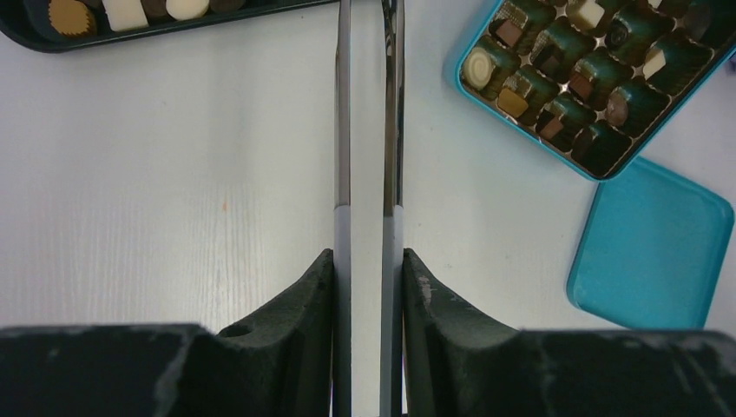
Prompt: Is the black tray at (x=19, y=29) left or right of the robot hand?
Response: Left

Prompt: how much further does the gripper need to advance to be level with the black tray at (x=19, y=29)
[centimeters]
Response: 21.1 centimeters

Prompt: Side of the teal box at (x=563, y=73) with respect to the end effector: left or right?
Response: Right

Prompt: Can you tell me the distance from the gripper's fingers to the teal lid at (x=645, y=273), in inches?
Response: 16.5 inches

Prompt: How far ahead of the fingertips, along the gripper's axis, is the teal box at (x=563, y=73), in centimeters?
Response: 23.2 centimeters

